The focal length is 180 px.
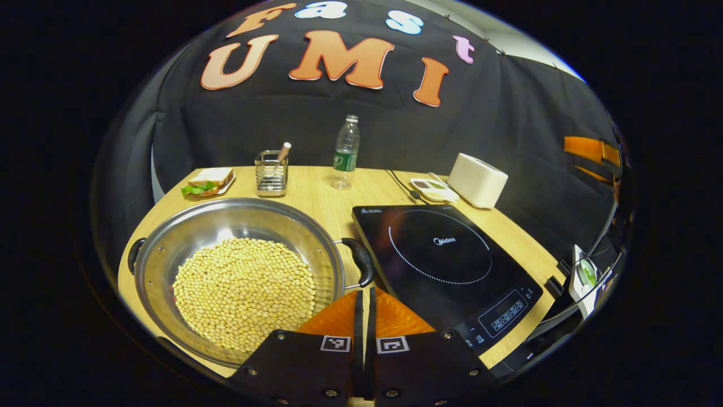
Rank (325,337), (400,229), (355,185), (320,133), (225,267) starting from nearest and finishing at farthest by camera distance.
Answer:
(325,337), (225,267), (400,229), (355,185), (320,133)

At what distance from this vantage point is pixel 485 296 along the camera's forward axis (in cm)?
18.1

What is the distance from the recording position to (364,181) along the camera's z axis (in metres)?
0.566

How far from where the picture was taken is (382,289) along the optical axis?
0.228 metres

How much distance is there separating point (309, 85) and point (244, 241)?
648 mm

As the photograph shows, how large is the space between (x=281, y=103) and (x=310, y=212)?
527 mm

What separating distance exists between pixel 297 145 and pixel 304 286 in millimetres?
632

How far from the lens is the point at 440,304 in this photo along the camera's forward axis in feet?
0.566

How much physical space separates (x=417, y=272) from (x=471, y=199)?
0.462m

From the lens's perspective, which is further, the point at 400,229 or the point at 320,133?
the point at 320,133

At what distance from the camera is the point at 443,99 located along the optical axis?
2.085 feet

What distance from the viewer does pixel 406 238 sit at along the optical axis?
0.908 feet

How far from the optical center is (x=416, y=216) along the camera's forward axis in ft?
1.108

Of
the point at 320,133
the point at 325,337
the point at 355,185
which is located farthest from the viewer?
the point at 320,133

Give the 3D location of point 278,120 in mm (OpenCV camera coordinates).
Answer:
(-320, -379, 577)

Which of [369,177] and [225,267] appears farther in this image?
[369,177]

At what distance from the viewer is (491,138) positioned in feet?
2.309

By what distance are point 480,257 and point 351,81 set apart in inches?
29.84

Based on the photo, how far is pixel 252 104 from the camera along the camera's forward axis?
501mm

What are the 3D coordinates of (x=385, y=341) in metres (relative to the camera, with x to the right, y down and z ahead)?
(0.012, 0.073, 0.063)

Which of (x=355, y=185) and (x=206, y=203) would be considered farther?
(x=355, y=185)

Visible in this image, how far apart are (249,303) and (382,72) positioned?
867 mm

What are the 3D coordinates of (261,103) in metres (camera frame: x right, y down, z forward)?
(-0.385, -0.454, 0.510)
